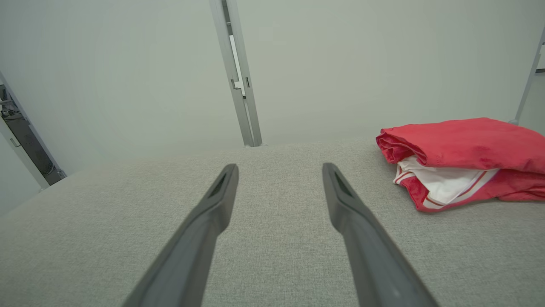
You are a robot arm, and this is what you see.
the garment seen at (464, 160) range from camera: 248 mm.
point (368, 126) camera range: 800 mm.
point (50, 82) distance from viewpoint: 841 mm.
